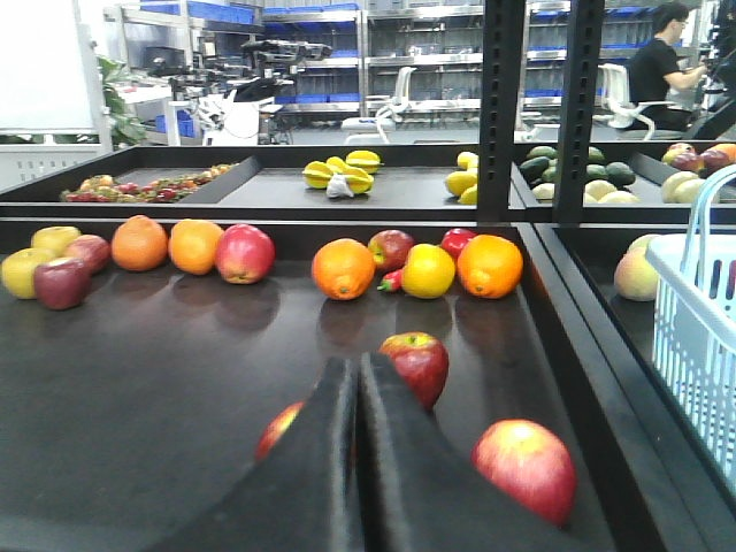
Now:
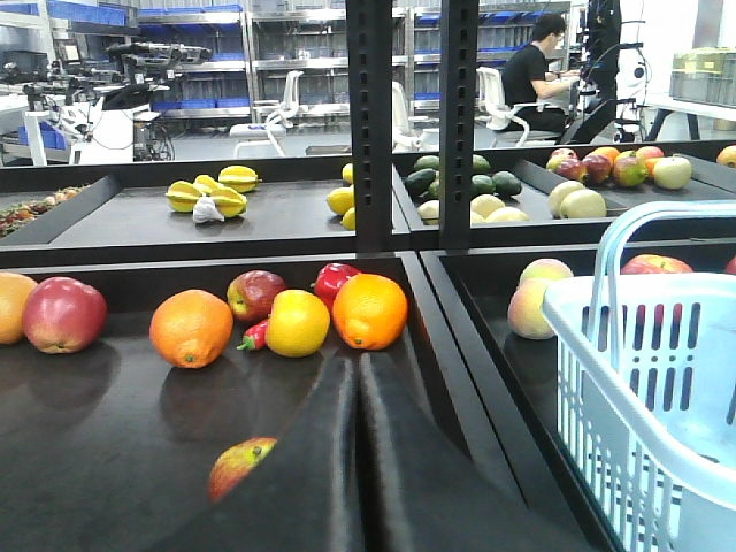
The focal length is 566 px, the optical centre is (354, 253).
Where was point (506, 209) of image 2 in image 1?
[618, 193]
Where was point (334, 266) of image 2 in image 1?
[457, 230]
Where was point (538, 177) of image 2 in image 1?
[653, 169]
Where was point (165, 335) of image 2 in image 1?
[325, 270]
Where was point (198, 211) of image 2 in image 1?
[332, 186]
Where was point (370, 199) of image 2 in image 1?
[493, 175]
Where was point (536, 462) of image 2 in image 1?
[631, 365]
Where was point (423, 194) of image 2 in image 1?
[536, 181]
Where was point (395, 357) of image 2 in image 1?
[509, 305]
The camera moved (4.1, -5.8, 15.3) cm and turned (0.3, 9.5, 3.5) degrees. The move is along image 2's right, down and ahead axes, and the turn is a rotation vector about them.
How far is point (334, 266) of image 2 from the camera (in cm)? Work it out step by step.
Same point in image 1: (457, 230)
Lens distortion: small
Corrected for the turn = (457, 230) rotated by (-0.3, -9.5, -3.5) degrees = (361, 230)
Parallax in y = 230 - 266 = -36 px
Pixels from centre = 230 - 253 = -23 px
Depth = (focal length × move down - pixels from centre × move ahead) / parallax = (566 × (-5.8) - (-23) × 15.3) / (-36) = (-3282.8 - (-351.9)) / (-36) = -2930.9 / (-36) = 81.4 cm
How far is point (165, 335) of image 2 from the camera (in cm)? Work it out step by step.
Same point in image 1: (325, 270)
Lens distortion: small
Corrected for the turn = (325, 270) rotated by (-0.3, -9.5, -3.5) degrees = (230, 278)
Parallax in x = 230 - 165 = 65 px
Pixels from centre = 230 - 354 = -124 px
Depth = (focal length × move right - pixels from centre × move ahead) / parallax = (566 × 4.1 - (-124) × 15.3) / 65 = (2320.6 - (-1897.2)) / 65 = 4217.8 / 65 = 64.9 cm
